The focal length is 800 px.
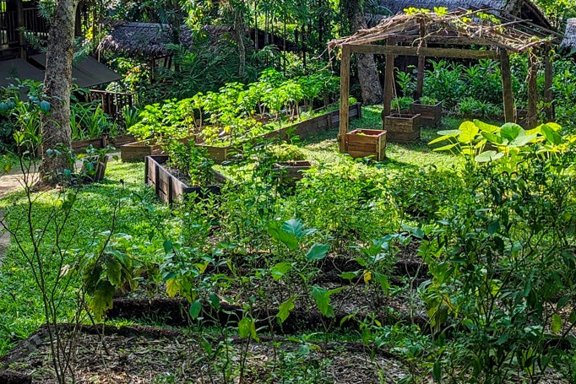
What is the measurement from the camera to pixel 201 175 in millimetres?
6264

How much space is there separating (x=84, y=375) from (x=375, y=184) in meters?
3.57

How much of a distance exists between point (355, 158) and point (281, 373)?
26.4 ft

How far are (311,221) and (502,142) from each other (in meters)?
3.75

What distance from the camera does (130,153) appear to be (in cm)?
1122

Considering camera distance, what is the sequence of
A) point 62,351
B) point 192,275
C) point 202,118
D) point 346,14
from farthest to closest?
point 346,14 → point 202,118 → point 62,351 → point 192,275

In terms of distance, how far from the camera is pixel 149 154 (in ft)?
36.0

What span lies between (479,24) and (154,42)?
325 inches

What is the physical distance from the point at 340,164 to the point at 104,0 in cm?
909

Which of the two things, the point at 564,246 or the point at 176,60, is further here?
the point at 176,60

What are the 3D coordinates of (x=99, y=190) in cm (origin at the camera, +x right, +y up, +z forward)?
(-217, 3, 931)

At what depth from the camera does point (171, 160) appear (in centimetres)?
890

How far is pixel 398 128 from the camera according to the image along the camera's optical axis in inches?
479

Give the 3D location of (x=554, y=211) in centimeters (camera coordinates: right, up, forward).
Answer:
(81, -6, 246)

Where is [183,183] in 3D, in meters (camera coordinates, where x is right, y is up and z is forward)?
(-1.02, 0.09, 7.90)

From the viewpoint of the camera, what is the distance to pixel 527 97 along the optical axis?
13080 millimetres

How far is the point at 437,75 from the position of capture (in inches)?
610

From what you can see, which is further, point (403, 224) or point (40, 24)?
point (40, 24)

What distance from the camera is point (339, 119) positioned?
40.5 ft

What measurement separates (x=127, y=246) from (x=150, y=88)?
12668mm

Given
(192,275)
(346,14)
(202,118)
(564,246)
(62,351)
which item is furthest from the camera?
(346,14)

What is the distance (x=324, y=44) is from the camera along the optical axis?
17170mm

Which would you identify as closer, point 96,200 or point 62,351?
point 62,351
